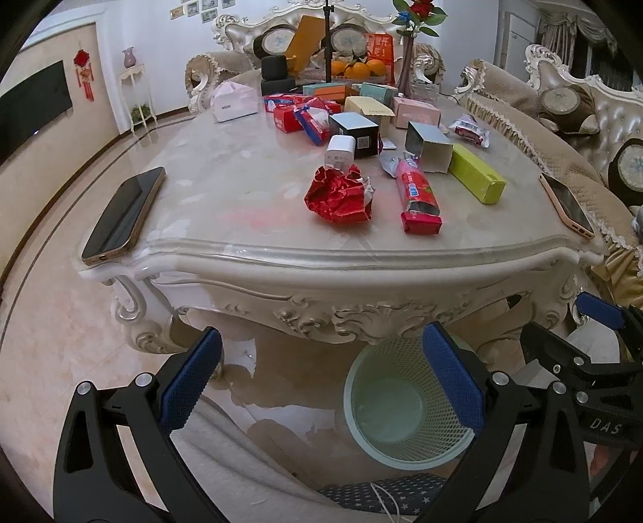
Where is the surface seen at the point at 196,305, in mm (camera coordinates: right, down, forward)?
(-170, 60, 302)

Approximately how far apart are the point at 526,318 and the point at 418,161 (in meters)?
0.381

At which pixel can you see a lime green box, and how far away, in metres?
(475, 178), 0.220 metres

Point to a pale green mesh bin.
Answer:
[402, 406]

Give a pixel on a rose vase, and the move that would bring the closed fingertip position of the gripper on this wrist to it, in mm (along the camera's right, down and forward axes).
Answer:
(407,60), offset (232, -573, 340)

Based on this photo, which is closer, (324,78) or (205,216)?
(205,216)

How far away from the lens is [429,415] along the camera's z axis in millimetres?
449

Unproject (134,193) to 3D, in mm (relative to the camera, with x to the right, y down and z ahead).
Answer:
(-226, -82, 229)

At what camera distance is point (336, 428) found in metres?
0.483

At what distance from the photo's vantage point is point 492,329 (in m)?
0.449

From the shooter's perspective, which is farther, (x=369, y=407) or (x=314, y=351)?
(x=314, y=351)

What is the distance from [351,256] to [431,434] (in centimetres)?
45.3

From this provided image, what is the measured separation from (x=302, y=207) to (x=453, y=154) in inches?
7.66

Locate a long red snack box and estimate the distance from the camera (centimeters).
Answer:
[417, 197], 18.3 centimeters

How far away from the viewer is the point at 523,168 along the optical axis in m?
0.302

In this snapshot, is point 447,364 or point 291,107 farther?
point 291,107

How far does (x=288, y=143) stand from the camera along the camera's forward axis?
1.028ft

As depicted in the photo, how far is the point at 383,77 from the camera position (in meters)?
0.614

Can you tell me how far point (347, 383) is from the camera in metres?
0.342

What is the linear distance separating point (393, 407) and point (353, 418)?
259 millimetres

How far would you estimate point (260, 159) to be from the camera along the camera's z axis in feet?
0.922

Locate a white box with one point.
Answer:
(338, 151)

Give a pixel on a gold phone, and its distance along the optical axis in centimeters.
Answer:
(125, 211), 20.7 centimeters
